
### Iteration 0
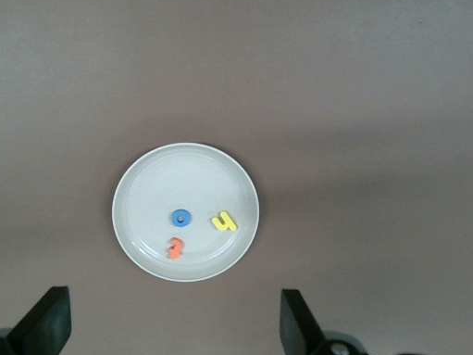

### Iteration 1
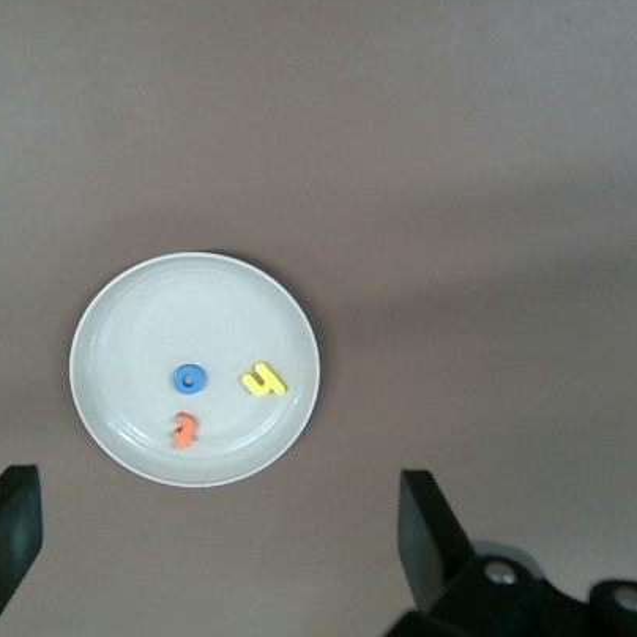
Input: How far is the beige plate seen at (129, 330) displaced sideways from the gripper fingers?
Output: Left 9.6 centimetres.
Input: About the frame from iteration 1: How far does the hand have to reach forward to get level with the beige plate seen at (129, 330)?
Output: 33.2 centimetres.
